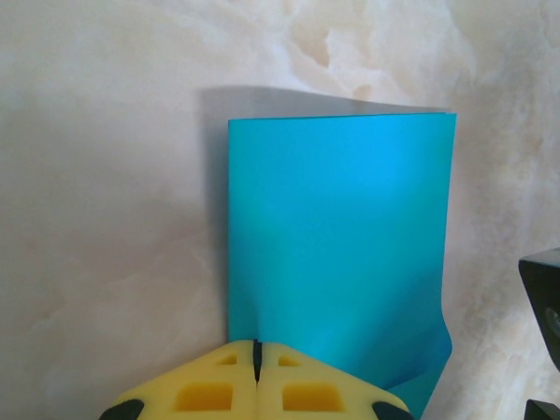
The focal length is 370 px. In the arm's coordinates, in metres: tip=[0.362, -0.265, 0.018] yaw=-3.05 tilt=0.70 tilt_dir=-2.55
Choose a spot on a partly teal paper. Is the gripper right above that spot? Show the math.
Partly teal paper: at (338, 198)
Where the gripper would land: (251, 357)
Gap right in the picture: about 0.028 m
Gap up in the picture: about 0.041 m
Picture right, in the arm's axes = (cos(yaw), sin(yaw)) = (cos(-3.05), sin(-3.05)) = (-0.996, -0.091)
Picture up, in the arm's axes = (-sin(yaw), cos(yaw)) = (0.091, -0.996)
Move = gap right * picture right + gap up * picture up = 0.028 * (-0.996, -0.091) + 0.041 * (0.091, -0.996) = (-0.024, -0.043) m
Goal = tip + move = (0.362, -0.265) + (-0.024, -0.043) = (0.338, -0.308) m
Length of the move = sqrt((-0.024)^2 + (-0.043)^2) = 0.049 m
Lined up (within 0.02 m)? 0.049 >= 0.02, so no
